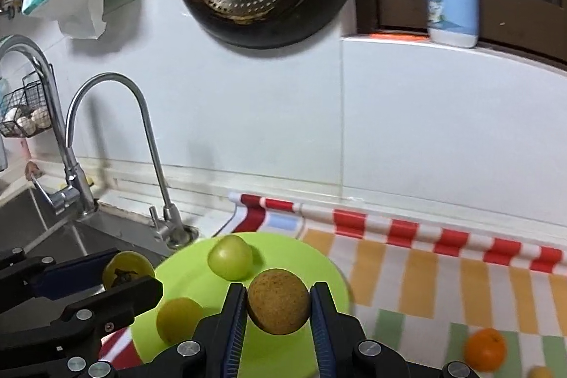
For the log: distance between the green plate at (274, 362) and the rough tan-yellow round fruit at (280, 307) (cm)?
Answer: 15.8 cm
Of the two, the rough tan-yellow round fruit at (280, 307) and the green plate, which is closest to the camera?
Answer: the rough tan-yellow round fruit
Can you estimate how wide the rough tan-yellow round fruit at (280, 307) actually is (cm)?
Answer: 2.4 cm
